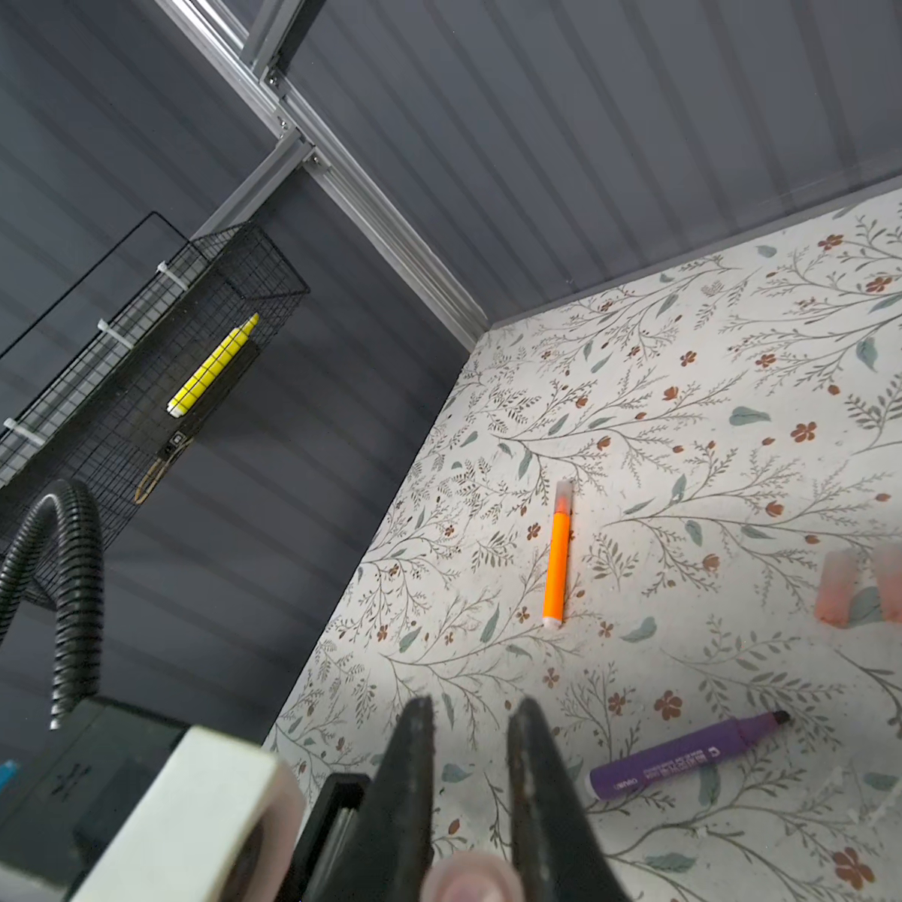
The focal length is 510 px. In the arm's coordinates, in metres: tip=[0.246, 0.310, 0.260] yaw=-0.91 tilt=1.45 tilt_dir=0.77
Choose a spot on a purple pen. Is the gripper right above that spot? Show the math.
Purple pen: at (729, 737)
Where the gripper would land: (469, 728)
Gap right in the picture ≈ -0.012 m (measured parallel to the ground, though from here the point appears right of the landing spot)
Gap up in the picture ≈ 0.085 m
Picture right, in the arm's axes = (cos(yaw), sin(yaw)) = (cos(-0.91), sin(-0.91)) = (0.614, -0.790)
Picture up, in the arm's axes = (-sin(yaw), cos(yaw)) = (0.790, 0.614)
Move = gap right · picture right + gap up · picture up = -0.012 · (0.614, -0.790) + 0.085 · (0.790, 0.614) = (0.060, 0.062) m
Goal = tip + move = (0.246, 0.310) + (0.060, 0.062) = (0.306, 0.372) m
Length of the move = √(0.060² + 0.062²) = 0.086 m
Lined up (within 0.02 m)? 0.086 ≥ 0.02, so no
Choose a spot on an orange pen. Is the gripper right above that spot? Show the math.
Orange pen: at (554, 603)
Where the gripper would land: (469, 728)
Gap right in the picture ≈ -0.104 m (measured parallel to the ground, though from here the point appears right of the landing spot)
Gap up in the picture ≈ 0.210 m
Picture right, in the arm's axes = (cos(yaw), sin(yaw)) = (cos(-0.91), sin(-0.91)) = (0.614, -0.790)
Picture up, in the arm's axes = (-sin(yaw), cos(yaw)) = (0.790, 0.614)
Move = gap right · picture right + gap up · picture up = -0.104 · (0.614, -0.790) + 0.210 · (0.790, 0.614) = (0.102, 0.211) m
Goal = tip + move = (0.246, 0.310) + (0.102, 0.211) = (0.348, 0.521) m
Length of the move = √(0.102² + 0.211²) = 0.234 m
Lined up (within 0.02 m)? 0.234 ≥ 0.02, so no
